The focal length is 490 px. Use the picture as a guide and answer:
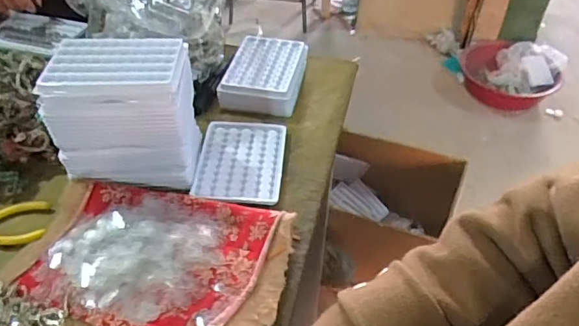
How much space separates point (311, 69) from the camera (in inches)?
27.47

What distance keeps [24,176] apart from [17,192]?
0.062 feet

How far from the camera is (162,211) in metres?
0.489

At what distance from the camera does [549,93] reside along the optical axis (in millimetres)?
1729

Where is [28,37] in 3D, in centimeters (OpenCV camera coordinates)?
(-38.1, -17.9, 73.6)

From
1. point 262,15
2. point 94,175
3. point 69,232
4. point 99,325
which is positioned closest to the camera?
point 99,325

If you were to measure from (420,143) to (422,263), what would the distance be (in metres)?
1.531

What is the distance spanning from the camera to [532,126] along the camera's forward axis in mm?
1777

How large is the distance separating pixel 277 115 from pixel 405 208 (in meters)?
0.785

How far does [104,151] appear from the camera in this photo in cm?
49.1

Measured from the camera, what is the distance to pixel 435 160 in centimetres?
120.6

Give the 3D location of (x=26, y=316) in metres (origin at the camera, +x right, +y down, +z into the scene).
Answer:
(-0.221, 0.129, 0.399)

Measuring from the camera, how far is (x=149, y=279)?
0.429 meters

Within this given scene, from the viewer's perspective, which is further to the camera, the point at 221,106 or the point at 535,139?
the point at 535,139

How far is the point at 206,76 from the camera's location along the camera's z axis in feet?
2.045

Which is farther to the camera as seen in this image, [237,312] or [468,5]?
[468,5]

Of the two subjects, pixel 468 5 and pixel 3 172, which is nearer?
pixel 3 172

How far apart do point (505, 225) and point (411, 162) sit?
0.963m

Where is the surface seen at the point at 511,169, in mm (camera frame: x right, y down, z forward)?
(796, 28, 1797)

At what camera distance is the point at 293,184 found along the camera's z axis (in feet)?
1.802

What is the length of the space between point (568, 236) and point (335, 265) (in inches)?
28.30

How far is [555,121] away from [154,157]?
1.682 meters

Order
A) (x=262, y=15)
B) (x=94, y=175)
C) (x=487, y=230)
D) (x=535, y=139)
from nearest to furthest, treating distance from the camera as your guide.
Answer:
(x=487, y=230) < (x=94, y=175) < (x=535, y=139) < (x=262, y=15)
